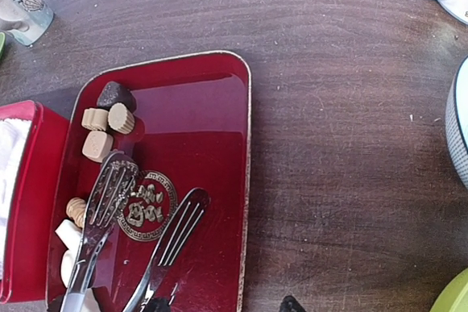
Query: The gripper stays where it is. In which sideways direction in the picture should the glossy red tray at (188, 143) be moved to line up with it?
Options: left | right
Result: right
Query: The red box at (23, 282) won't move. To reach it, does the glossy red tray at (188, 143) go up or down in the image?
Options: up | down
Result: down
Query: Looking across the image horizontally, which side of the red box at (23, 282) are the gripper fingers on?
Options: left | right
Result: right
